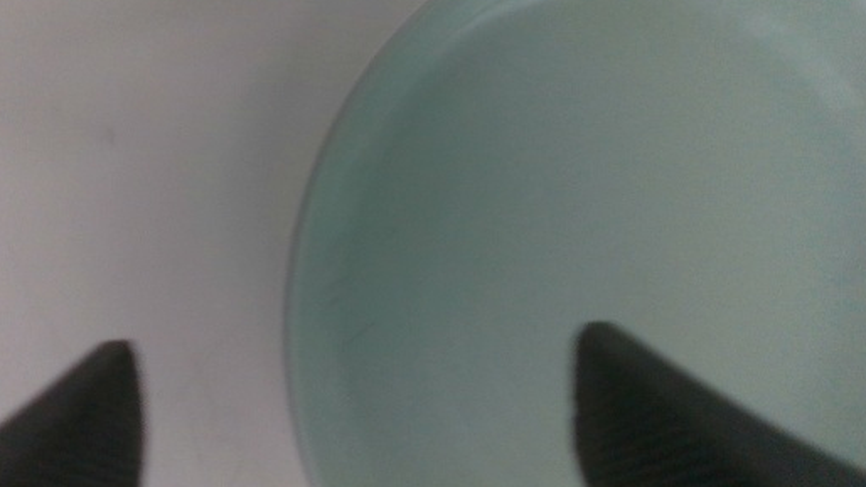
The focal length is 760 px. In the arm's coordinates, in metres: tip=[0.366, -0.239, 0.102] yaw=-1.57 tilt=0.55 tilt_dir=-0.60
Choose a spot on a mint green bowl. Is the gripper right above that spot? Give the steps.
Mint green bowl: at (598, 157)
Spot straight below the gripper: (268, 353)
Offset right in the picture ≈ 0.093 m
Offset up in the picture ≈ 0.047 m
Picture right, in the arm's axes = (cos(yaw), sin(yaw)) = (cos(-1.57), sin(-1.57)) = (0.001, -1.000)
Picture up, in the arm's axes = (-sin(yaw), cos(yaw)) = (1.000, 0.001)
Move = offset right × picture right + offset up × picture up = 0.093 × (0.001, -1.000) + 0.047 × (1.000, 0.001) = (0.047, -0.093) m
Goal = tip + move = (0.366, -0.239) + (0.047, -0.093) = (0.413, -0.332) m
Distance to move = √(0.047² + (-0.093)²) = 0.104 m
Lined up (within 0.02 m)? 0.104 ≥ 0.02, so no
